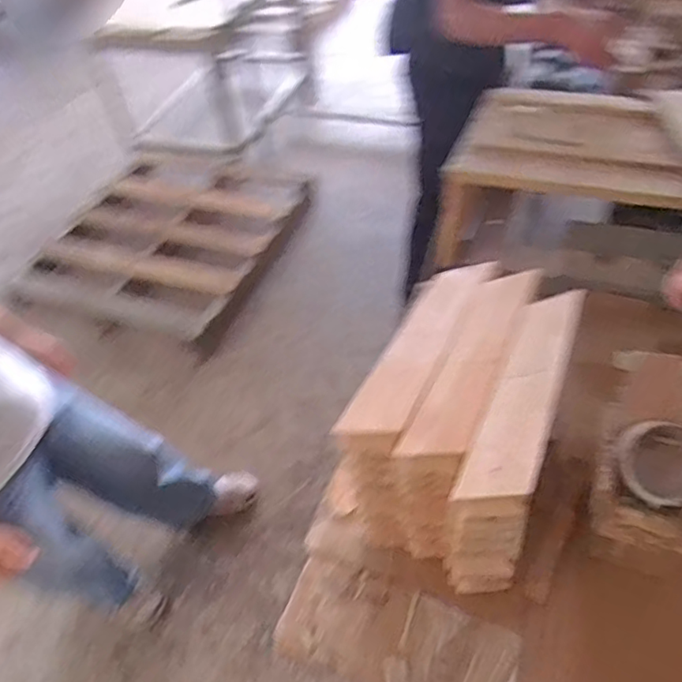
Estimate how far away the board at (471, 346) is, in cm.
62.0
